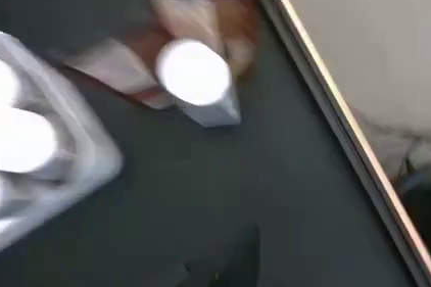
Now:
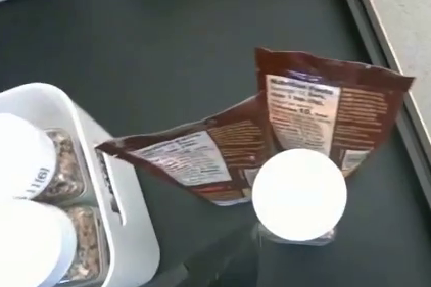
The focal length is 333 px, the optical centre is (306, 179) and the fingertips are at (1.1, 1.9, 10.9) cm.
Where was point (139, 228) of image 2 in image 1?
[96, 134]
